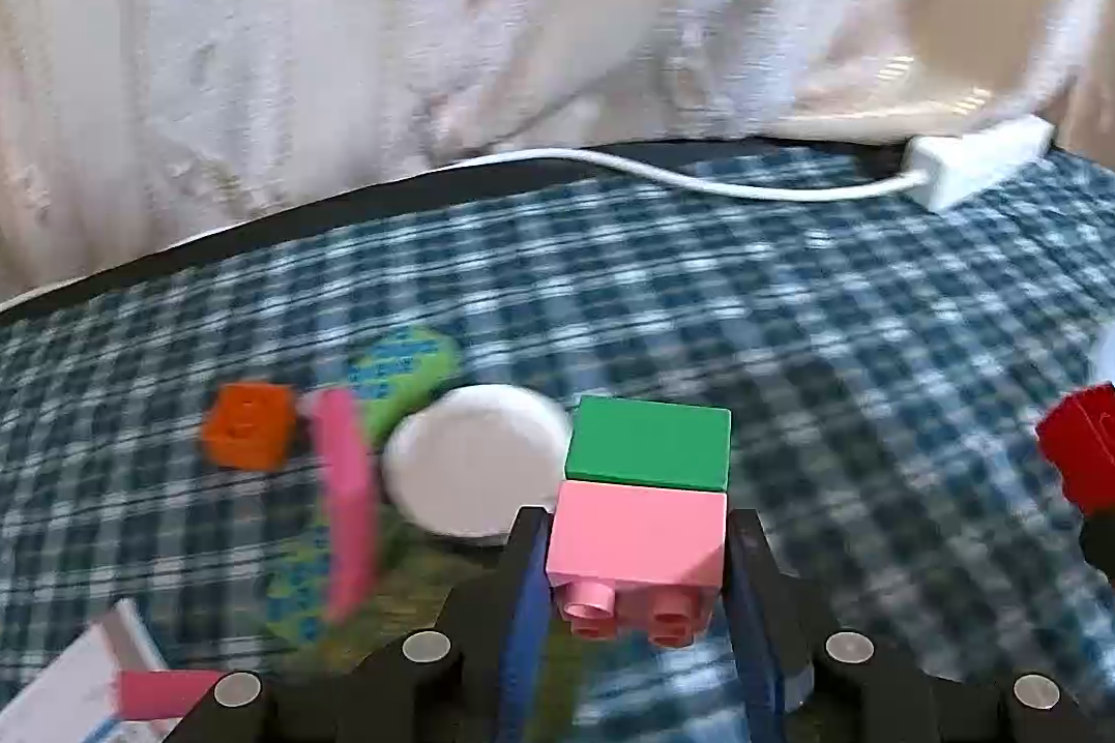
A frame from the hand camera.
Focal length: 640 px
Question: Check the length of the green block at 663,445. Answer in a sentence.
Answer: The true length of the green block at 663,445, not its pixel size, is 3.0 centimeters.

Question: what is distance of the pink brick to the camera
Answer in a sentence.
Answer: The pink brick lies at roughly 10.7 centimeters from the camera.

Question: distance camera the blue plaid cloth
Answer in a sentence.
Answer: Relative to the camera, the blue plaid cloth sits at a depth of 28.8 centimeters.

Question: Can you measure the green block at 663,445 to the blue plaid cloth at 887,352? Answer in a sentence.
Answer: The real-world distance between the green block at 663,445 and the blue plaid cloth at 887,352 is approximately 20.4 centimeters.

